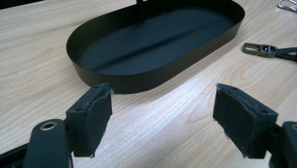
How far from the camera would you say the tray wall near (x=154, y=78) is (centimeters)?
The camera is 16.8 centimeters from the tray wall near (x=154, y=78).
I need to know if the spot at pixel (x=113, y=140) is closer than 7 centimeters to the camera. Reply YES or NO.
NO.
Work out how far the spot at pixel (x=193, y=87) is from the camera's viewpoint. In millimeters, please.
Roughly 180 millimeters from the viewpoint.
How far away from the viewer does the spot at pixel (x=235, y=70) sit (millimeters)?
I'd say 198 millimeters.
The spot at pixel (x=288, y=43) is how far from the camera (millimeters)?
235 millimeters from the camera.
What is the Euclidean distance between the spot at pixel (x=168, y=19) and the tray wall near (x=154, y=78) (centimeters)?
Best guess: 17.3 centimeters.
